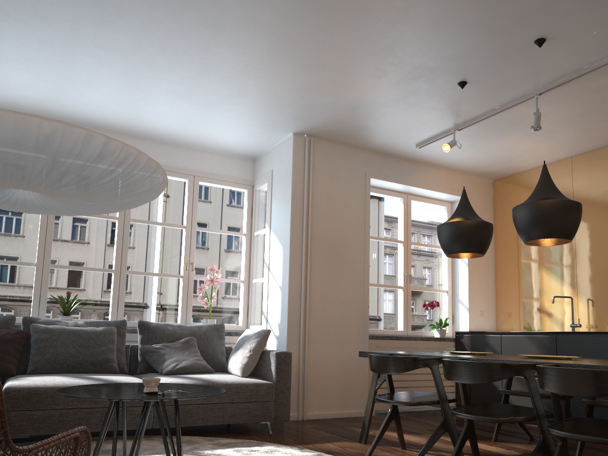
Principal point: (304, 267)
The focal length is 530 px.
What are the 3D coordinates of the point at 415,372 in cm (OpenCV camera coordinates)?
(120, 113, 566)

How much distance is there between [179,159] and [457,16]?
330 cm

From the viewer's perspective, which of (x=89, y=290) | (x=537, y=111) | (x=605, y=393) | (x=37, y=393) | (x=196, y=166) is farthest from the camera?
(x=89, y=290)

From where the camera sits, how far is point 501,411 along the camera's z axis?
286 centimetres

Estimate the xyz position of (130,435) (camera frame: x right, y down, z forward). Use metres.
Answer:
(-1.31, 1.27, 3.97)

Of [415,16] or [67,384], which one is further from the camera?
[67,384]

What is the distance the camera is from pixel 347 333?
209 inches

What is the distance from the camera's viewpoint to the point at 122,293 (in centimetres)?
519

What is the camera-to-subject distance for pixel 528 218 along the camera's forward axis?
3263 millimetres

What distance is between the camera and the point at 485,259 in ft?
20.9

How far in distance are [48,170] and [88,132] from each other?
0.27 m

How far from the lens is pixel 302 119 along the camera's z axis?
491cm

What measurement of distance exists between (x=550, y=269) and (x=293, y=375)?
3.09 meters

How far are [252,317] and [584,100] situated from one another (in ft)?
49.0

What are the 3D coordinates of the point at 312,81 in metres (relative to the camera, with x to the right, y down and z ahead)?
(0.06, -1.48, 4.18)

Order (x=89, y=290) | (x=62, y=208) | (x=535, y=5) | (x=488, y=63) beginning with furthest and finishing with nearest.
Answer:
(x=89, y=290) → (x=488, y=63) → (x=535, y=5) → (x=62, y=208)

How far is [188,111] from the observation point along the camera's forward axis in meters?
4.80

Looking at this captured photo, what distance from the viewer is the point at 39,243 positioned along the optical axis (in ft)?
16.0

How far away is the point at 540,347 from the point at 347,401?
1920 millimetres

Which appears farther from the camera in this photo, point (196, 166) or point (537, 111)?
point (196, 166)

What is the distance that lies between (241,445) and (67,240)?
188 ft

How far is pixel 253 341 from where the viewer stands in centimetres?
444

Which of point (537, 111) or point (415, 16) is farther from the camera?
point (537, 111)
